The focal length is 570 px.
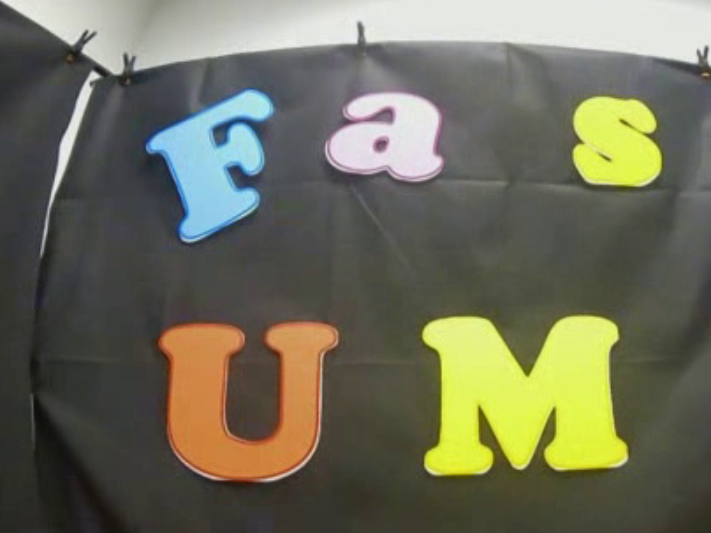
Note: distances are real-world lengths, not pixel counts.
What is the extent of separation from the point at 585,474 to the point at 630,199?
0.570 metres

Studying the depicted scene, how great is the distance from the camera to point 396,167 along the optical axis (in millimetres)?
1030

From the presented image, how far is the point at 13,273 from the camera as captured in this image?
0.886 m

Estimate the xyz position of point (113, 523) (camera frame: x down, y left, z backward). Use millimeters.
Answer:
(440, 422, -778)

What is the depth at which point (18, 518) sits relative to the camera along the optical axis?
28.32 inches

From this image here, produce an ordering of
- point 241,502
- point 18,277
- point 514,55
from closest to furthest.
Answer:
point 241,502 < point 18,277 < point 514,55

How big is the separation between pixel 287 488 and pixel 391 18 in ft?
3.802

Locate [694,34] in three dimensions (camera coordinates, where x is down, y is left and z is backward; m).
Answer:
(-0.729, -0.779, -1.128)

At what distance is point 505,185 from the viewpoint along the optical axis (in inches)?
38.88

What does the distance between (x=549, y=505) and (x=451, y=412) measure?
22.8cm

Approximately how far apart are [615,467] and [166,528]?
2.409 feet

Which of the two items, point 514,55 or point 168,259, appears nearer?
point 168,259

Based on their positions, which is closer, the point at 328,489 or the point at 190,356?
the point at 328,489

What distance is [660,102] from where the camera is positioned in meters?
1.029

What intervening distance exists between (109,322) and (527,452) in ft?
2.447

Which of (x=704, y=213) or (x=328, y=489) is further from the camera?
(x=704, y=213)

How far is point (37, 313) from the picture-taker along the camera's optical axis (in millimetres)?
929

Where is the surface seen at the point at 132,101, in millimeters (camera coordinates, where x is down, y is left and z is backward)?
(-441, 505, -1153)

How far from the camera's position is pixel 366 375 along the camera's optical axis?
2.848 feet

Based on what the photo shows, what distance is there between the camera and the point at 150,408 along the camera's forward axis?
33.80 inches

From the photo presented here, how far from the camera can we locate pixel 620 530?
0.707m

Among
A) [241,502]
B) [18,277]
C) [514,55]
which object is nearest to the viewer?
[241,502]

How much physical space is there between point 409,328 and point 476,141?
16.96 inches
